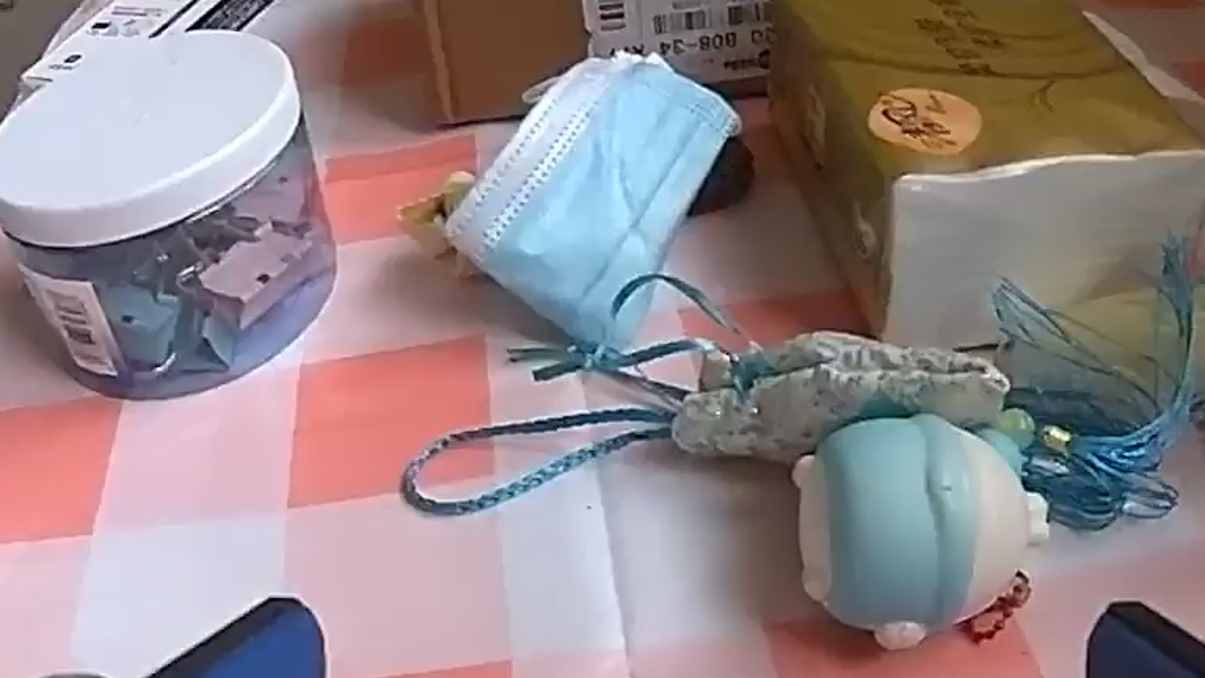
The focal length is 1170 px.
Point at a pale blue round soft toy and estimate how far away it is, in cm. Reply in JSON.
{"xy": [910, 529], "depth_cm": 22.5}
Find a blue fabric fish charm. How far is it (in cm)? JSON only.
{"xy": [848, 396], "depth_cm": 25.5}
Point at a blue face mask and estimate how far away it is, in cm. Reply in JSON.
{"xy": [604, 192], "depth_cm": 31.7}
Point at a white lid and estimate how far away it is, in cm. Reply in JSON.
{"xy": [165, 215], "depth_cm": 28.4}
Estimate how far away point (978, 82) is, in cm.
31.4
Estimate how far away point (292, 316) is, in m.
0.332
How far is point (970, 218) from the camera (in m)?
0.291
